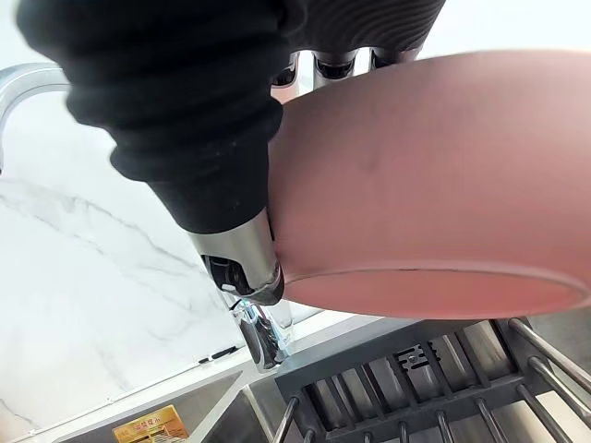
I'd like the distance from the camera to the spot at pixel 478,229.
72 mm.
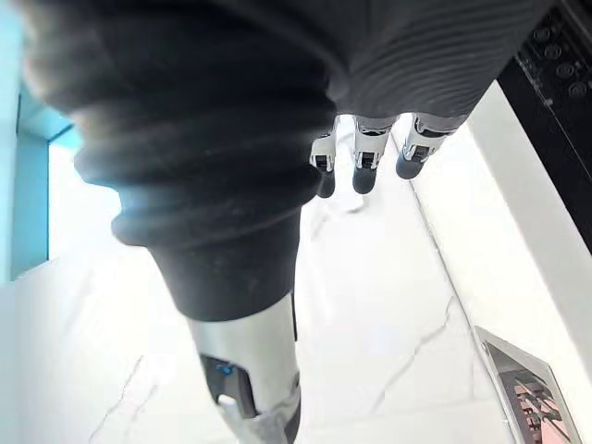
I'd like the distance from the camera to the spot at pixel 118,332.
742 mm.
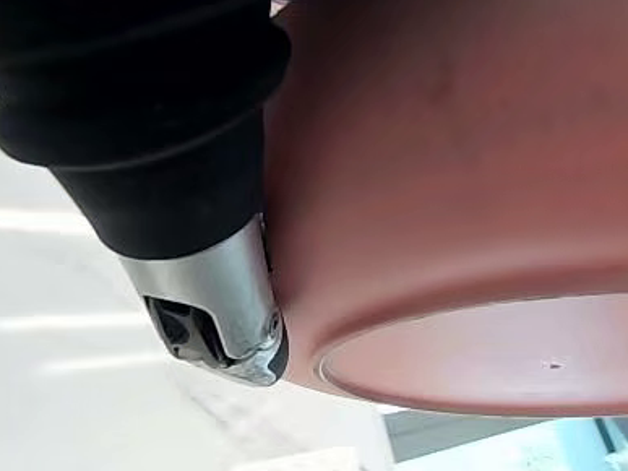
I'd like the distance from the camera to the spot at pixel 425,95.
70 mm.
